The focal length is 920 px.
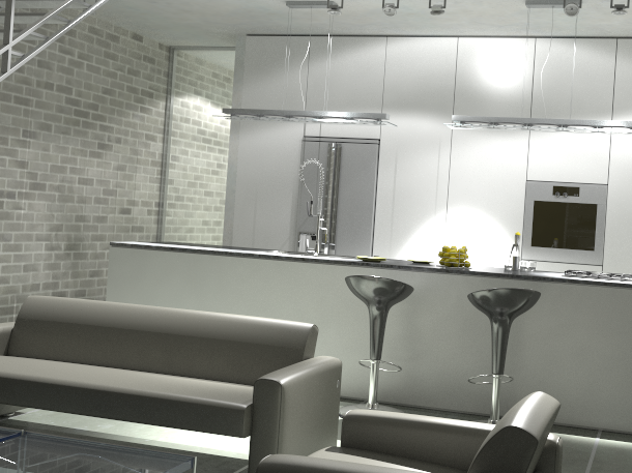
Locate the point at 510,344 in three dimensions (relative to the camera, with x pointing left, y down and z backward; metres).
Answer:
(-1.31, 0.73, -6.12)

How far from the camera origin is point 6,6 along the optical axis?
630cm

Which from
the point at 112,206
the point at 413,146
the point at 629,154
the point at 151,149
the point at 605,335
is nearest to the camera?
the point at 605,335

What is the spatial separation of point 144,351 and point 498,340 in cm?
213

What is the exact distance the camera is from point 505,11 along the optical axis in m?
7.14

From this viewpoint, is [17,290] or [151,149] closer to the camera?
[17,290]

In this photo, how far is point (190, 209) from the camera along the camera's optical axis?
987 centimetres

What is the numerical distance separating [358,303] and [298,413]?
221 cm

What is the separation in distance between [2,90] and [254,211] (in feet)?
8.19

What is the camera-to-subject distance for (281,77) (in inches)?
346

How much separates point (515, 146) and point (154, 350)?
4154 mm

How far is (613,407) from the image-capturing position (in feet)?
19.3

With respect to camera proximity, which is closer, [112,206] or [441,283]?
[441,283]

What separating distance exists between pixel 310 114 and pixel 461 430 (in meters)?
4.33

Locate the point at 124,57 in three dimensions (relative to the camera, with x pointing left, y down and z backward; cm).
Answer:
(187, -177, -919)

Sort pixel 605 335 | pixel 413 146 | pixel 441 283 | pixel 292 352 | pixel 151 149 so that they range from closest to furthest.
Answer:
1. pixel 292 352
2. pixel 605 335
3. pixel 441 283
4. pixel 413 146
5. pixel 151 149

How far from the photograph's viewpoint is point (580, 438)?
569 centimetres

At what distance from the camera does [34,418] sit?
552 centimetres

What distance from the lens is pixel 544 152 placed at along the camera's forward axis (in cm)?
790

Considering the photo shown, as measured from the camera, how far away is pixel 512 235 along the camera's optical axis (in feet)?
26.3

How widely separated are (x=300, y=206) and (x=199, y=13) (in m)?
1.97

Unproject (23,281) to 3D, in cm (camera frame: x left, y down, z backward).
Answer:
(247, 37, -805)

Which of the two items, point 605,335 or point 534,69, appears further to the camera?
point 534,69
